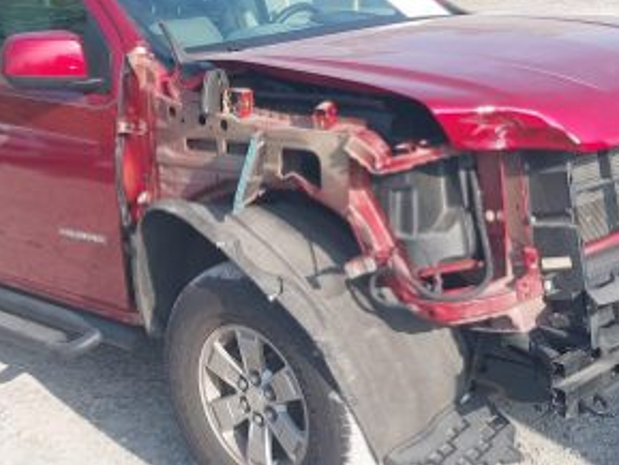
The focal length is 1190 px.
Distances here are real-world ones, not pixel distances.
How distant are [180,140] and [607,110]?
144 cm

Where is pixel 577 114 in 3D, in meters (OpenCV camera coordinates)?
(0.75, -0.33, 3.39)

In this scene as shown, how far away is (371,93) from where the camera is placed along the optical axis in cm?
356

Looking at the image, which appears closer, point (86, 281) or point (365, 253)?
point (365, 253)

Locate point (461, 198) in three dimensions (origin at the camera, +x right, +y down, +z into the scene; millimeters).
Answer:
(449, -103, 3560)

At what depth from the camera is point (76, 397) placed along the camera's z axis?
5.27 m

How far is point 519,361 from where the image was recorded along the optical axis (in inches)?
148

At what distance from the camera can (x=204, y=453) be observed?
164 inches

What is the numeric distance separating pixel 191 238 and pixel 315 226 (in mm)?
625

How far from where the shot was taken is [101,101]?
4342mm

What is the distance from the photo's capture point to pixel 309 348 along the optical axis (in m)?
3.68

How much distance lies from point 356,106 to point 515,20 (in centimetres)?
122

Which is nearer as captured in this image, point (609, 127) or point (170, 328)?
point (609, 127)

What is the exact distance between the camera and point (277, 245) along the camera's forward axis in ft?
12.1

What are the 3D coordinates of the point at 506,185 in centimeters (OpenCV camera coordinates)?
(56, -14, 346)

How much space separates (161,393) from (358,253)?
1.82 metres

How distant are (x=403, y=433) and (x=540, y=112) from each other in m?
1.04

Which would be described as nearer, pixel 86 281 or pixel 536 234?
pixel 536 234

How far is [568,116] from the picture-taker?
3.36 meters

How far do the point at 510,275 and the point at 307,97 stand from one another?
870mm

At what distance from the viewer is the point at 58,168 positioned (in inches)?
179
